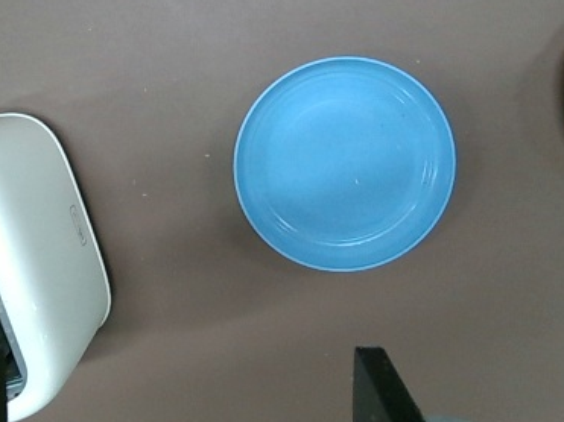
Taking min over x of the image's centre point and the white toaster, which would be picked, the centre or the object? the object
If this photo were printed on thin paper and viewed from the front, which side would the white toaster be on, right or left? left
